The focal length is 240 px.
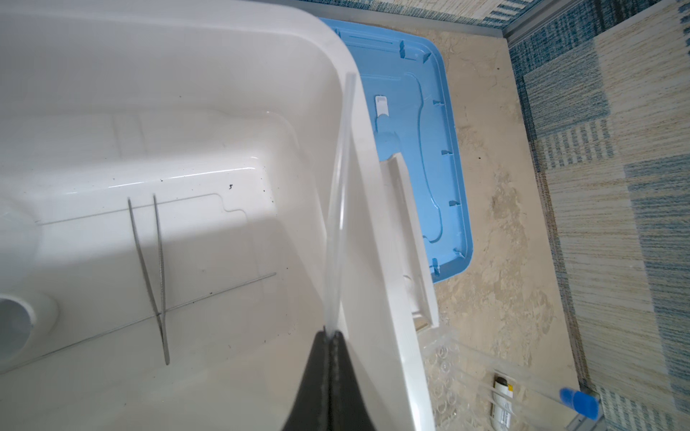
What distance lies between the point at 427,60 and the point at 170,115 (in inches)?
15.00

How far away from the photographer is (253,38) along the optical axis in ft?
0.36

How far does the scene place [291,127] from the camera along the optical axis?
0.18 metres

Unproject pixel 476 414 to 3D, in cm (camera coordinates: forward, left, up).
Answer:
(36.5, -22.0, -29.3)

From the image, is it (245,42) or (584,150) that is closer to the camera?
(245,42)

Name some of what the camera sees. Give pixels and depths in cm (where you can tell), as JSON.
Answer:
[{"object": "thin glass stick", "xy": [338, 208]}, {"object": "white bin", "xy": [373, 242], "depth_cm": 12.2}]

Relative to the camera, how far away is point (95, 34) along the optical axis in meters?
0.09

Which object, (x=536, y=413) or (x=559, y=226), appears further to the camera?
(x=559, y=226)

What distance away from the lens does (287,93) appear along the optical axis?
15.0 cm

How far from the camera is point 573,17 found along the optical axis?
1.436 ft

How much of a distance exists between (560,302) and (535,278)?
92 millimetres

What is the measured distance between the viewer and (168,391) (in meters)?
0.22

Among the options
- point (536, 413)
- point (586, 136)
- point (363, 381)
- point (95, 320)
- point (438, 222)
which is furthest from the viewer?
point (586, 136)

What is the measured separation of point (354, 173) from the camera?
124mm

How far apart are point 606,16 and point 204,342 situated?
2.422 feet

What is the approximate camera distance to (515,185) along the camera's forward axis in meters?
0.45

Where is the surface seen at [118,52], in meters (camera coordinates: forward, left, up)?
(0.096, 0.084, 0.058)

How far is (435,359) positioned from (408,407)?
0.884ft
